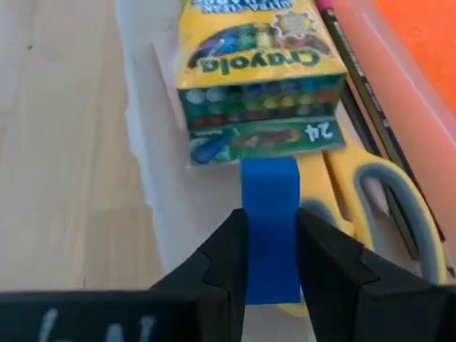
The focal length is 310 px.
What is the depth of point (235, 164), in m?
0.16
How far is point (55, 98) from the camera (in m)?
0.18
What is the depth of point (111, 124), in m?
0.17
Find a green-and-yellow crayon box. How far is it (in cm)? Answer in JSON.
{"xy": [262, 70], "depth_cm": 13.1}
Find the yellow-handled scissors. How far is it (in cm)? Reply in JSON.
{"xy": [349, 164], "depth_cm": 14.3}
